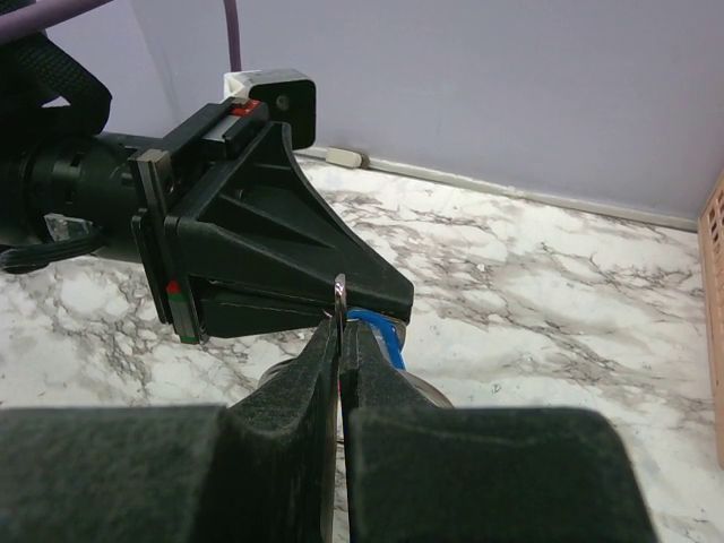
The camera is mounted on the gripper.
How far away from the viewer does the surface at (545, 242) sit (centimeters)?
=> 50.4 centimeters.
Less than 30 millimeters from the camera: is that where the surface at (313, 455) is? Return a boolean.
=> False
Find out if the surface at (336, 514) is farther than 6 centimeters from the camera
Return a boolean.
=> True
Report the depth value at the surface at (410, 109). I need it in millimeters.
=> 603 millimeters.
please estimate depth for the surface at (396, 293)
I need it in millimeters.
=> 154 millimeters.
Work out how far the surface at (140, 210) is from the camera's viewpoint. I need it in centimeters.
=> 14.7 centimeters.
